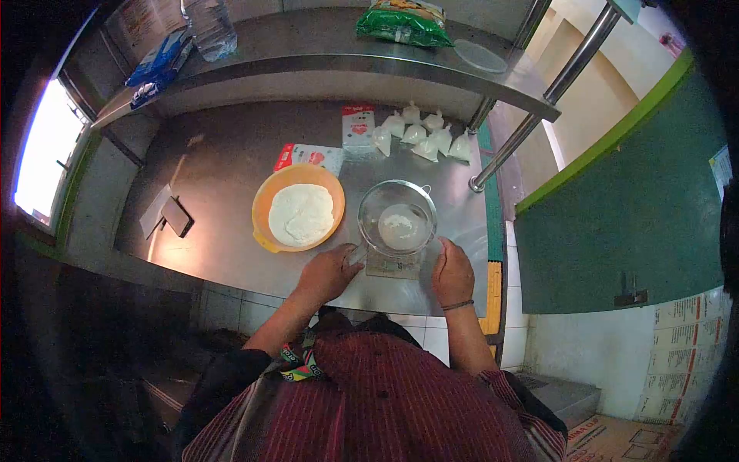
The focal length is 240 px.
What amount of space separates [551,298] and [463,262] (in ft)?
4.01

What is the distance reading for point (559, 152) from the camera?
3.971 feet

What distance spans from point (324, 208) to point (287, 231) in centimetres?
11.9

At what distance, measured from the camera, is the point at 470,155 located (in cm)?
72.5

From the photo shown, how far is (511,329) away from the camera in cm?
131.2

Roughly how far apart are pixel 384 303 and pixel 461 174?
0.47m

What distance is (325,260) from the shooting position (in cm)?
42.9

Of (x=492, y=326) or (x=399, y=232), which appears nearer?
(x=399, y=232)

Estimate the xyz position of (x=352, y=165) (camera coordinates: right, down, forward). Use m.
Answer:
(-0.074, -0.213, 0.676)

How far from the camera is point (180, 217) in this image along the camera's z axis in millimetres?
578

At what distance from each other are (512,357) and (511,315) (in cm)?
29.5

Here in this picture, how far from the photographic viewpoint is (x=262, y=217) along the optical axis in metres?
0.53

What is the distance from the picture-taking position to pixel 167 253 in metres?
0.55

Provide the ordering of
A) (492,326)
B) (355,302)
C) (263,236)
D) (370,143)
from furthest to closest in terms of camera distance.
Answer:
(492,326) → (370,143) → (355,302) → (263,236)

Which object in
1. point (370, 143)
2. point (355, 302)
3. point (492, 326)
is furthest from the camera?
point (492, 326)

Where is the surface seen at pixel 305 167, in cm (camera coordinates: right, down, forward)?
(-18.1, -17.6, 55.5)

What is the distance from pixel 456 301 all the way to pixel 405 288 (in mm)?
195

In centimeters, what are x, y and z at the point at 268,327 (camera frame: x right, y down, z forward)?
(-19.1, 15.8, 36.3)

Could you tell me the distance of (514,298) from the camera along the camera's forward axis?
54.31 inches

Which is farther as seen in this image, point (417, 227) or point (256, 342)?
point (417, 227)

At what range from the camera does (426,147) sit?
675 millimetres

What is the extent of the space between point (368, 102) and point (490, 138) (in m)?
1.59

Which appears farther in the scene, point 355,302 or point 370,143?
point 370,143
